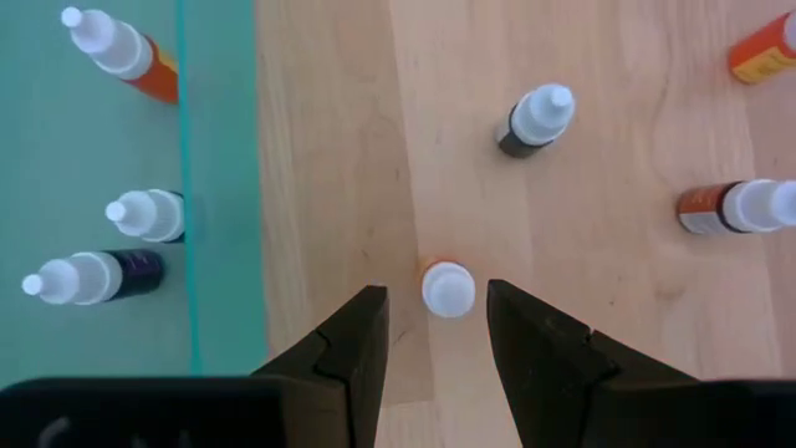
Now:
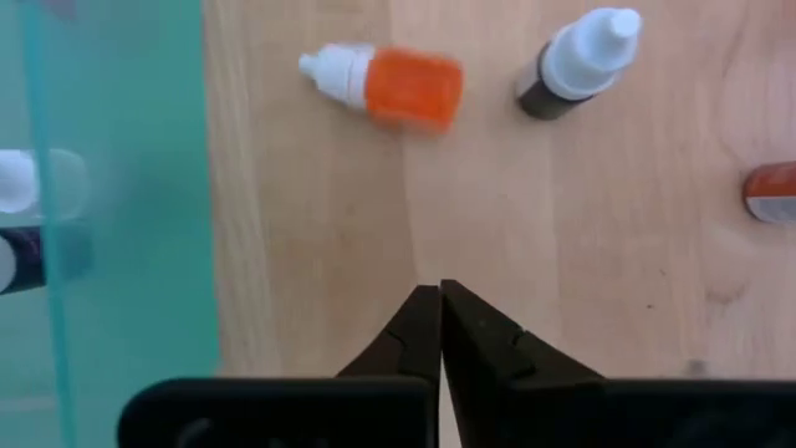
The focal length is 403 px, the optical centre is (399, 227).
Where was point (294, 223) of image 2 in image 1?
[326, 242]
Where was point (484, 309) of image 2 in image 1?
on the gripper
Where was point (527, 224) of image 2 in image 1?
[509, 239]
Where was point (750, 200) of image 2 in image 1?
[682, 217]
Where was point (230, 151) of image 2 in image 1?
[277, 186]
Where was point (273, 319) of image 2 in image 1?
[309, 318]
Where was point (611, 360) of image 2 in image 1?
hidden
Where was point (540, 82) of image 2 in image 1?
[511, 133]
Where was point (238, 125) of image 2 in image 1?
[283, 166]
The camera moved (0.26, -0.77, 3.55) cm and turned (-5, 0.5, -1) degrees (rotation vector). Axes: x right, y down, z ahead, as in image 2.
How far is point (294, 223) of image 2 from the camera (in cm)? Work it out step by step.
In image 1: (326, 242)
Lens distortion: small
Corrected for the turn = (326, 242) rotated by (5, -0.5, 1) degrees = (322, 205)
Parallax in x = 322 - 294 = 28 px
Pixels from centre = 322 - 399 = -77 px
Depth = (focal length * move right - pixels from centre * move ahead) / parallax = (403 * 0.26 - (-77) * 3.55) / 28 = (104.78 - (-273.35)) / 28 = 378.13 / 28 = 13.5 cm
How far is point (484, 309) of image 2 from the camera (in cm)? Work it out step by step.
In image 1: it moves with the camera, so can't triangulate
Estimated depth ~ 8.5 cm
